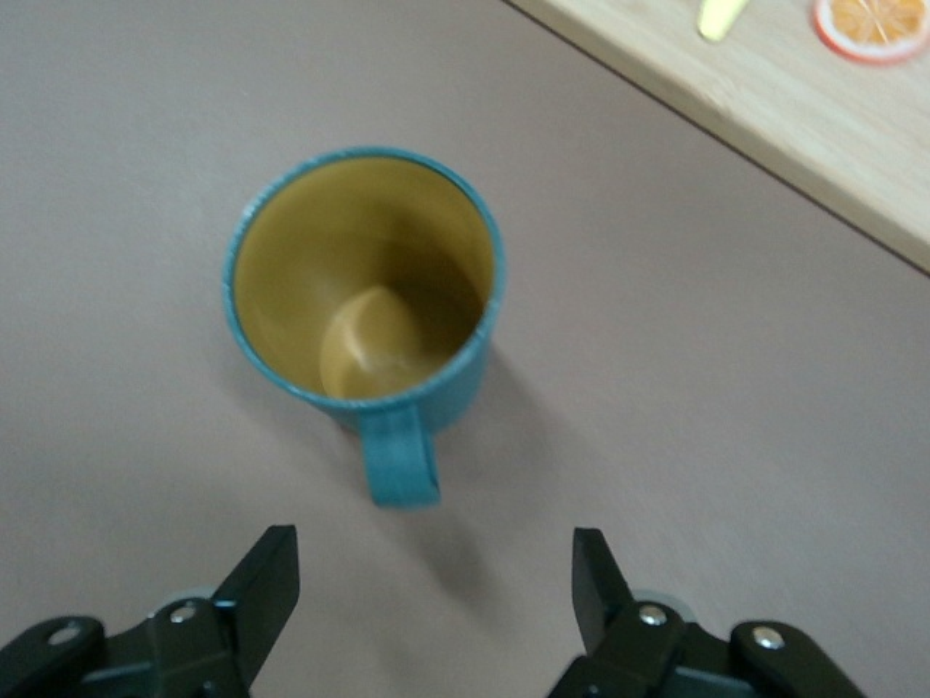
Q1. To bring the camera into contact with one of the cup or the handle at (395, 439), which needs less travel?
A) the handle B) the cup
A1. A

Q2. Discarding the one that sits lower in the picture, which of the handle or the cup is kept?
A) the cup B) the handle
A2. A

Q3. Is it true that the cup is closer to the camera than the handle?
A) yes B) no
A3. B

